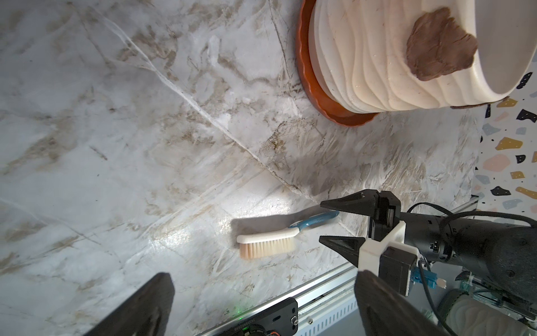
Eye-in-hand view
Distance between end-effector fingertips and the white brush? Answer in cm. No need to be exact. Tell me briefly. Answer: Distance from the fingertips to the white brush: 20 cm.
